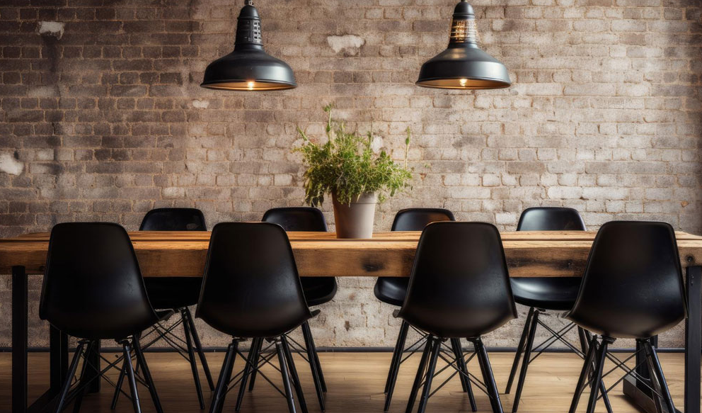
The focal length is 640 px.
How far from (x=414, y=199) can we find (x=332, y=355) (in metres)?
1.23

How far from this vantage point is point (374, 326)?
455cm

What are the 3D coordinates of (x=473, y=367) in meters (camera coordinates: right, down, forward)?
(0.77, 1.02, 4.05)

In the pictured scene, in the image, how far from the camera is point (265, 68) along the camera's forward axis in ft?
10.6

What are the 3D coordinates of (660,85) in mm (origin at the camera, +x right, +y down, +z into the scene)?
(2161, -844, 4508)

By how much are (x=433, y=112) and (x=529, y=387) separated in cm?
196

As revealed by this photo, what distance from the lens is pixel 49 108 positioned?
4519 millimetres

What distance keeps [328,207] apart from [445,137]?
0.97 metres

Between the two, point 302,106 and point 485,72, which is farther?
point 302,106

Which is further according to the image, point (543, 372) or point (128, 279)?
point (543, 372)

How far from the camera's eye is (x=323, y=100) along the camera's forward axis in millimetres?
4539

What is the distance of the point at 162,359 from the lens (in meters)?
4.29

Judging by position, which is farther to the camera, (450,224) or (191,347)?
(191,347)

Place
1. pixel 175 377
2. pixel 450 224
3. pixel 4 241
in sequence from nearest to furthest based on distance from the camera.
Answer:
pixel 450 224 < pixel 4 241 < pixel 175 377

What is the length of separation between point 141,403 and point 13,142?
2261 mm

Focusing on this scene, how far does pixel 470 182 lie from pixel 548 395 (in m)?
1.60

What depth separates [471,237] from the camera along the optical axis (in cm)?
262

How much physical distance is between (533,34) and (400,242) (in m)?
2.28

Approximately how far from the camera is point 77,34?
4508 millimetres

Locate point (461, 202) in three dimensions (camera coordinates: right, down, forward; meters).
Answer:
(0.78, -0.02, 4.54)

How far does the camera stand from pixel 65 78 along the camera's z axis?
14.8ft

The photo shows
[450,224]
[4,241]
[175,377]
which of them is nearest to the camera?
[450,224]

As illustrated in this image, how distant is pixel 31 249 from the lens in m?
2.83
